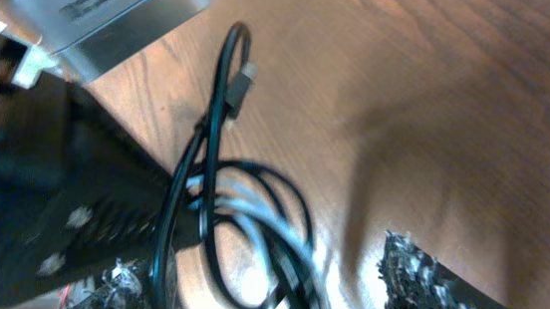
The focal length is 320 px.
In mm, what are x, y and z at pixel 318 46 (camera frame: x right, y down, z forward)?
(40, -99, 296)

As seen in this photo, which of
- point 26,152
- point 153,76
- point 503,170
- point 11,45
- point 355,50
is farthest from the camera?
point 153,76

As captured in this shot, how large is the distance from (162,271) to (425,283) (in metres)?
0.062

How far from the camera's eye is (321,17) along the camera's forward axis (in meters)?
0.304

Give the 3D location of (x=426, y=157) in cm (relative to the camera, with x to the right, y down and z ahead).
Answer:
(10.0, 0.2, 21.4)

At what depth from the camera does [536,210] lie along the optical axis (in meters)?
0.174

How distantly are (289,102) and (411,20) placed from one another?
117 mm

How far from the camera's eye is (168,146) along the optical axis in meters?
0.385

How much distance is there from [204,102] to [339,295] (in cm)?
24.9

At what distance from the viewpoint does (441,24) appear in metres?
0.235

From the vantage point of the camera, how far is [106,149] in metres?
0.107

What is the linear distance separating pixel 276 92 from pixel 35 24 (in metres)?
0.246

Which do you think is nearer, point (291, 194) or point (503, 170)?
point (503, 170)

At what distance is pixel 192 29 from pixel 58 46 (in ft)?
1.263

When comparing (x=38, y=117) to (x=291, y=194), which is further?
(x=291, y=194)

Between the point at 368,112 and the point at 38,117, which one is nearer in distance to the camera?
the point at 38,117

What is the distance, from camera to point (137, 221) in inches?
4.91

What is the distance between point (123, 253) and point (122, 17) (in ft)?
0.297

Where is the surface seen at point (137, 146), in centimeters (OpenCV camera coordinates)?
(-5.7, -0.4, 13.5)

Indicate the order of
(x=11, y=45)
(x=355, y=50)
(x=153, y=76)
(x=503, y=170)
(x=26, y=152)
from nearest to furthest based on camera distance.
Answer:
(x=26, y=152)
(x=11, y=45)
(x=503, y=170)
(x=355, y=50)
(x=153, y=76)

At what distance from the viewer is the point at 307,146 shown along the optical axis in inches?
10.67

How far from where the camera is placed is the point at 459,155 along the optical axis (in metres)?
0.203

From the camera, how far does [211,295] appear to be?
284 mm
